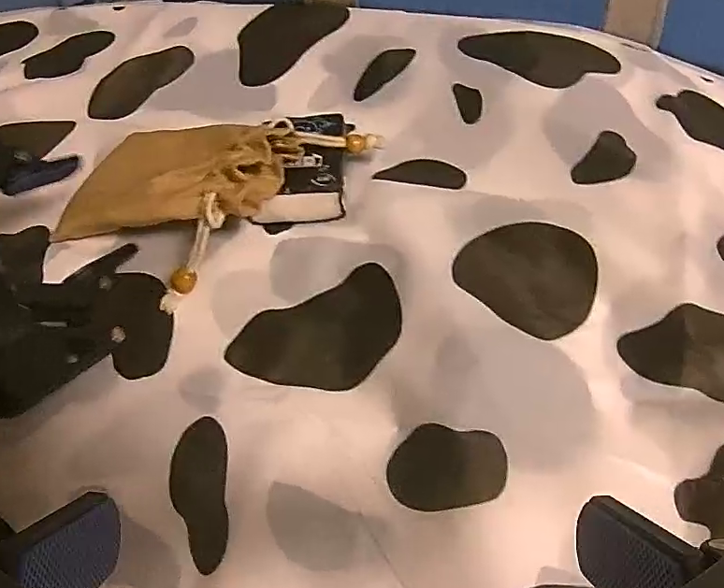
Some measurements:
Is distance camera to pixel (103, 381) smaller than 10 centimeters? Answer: no
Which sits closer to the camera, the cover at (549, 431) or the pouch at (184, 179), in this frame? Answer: cover
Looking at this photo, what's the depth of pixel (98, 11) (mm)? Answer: 529
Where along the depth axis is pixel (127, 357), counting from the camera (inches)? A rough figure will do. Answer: 12
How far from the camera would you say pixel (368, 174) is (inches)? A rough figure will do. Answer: 16
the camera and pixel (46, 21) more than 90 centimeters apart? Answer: no
